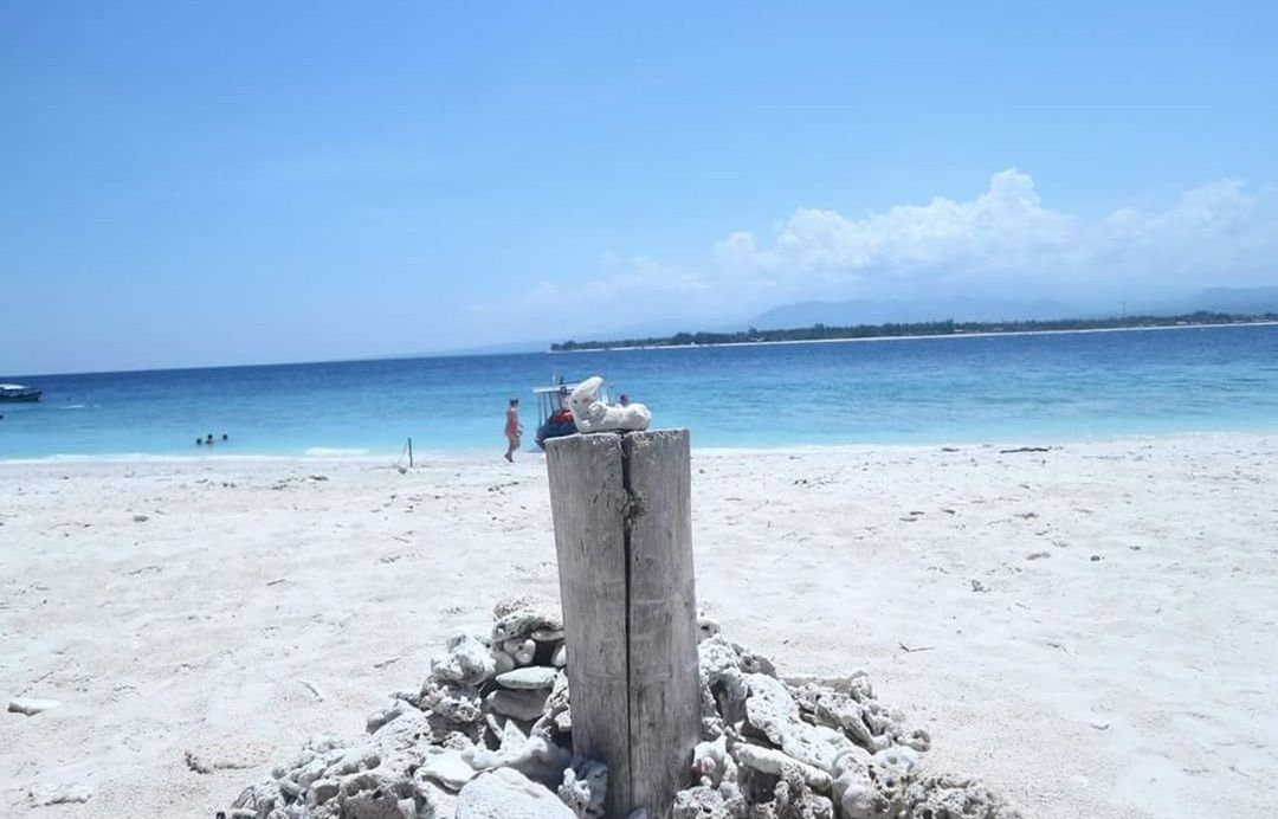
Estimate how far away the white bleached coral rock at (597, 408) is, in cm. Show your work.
Edges: (568, 408), (648, 408)
Real size ~ 32.7 cm
Size in pixels = 648 - 568 = 80 px
Focal length ~ 870 px
Distance from the camera = focal length * real size / size in pixels = 870 * 32.7 / 80 = 355.6 cm
